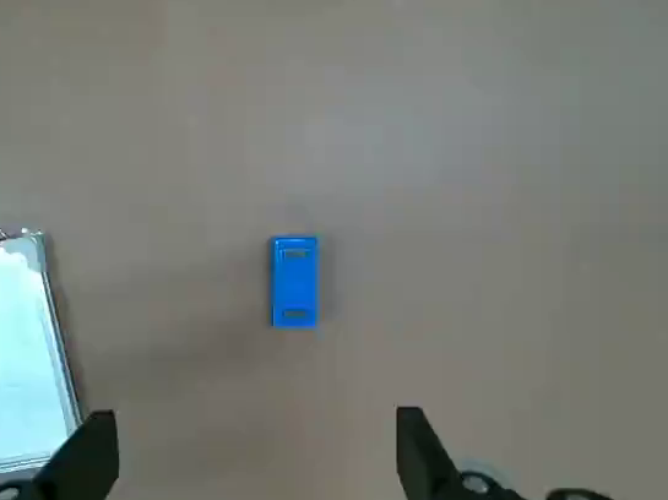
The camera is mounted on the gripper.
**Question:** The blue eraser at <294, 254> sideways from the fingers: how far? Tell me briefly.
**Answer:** Taken left-right from the claw, the blue eraser at <294, 254> is located 0.6 inches right.

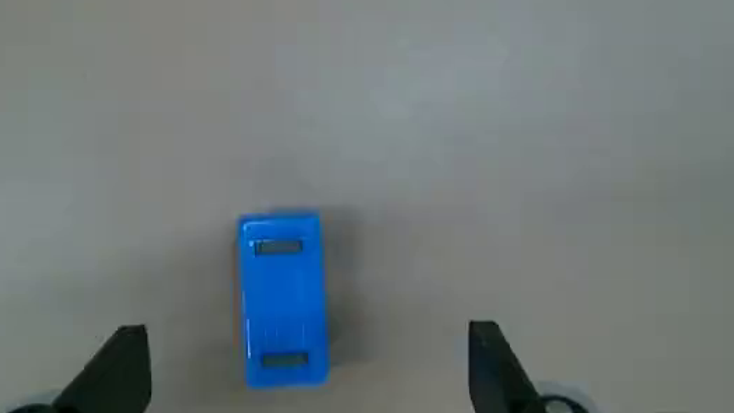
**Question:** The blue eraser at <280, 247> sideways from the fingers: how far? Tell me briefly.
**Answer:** Taken left-right from the claw, the blue eraser at <280, 247> is located 1.3 inches left.

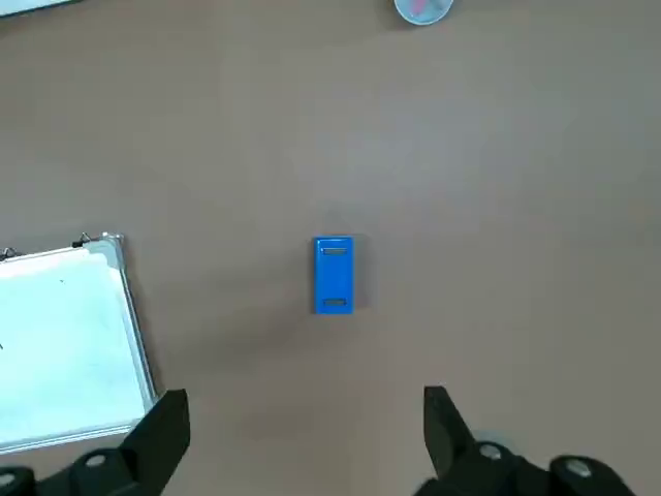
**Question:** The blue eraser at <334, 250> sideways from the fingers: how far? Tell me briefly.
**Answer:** Taken left-right from the claw, the blue eraser at <334, 250> is located 0.4 inches right.

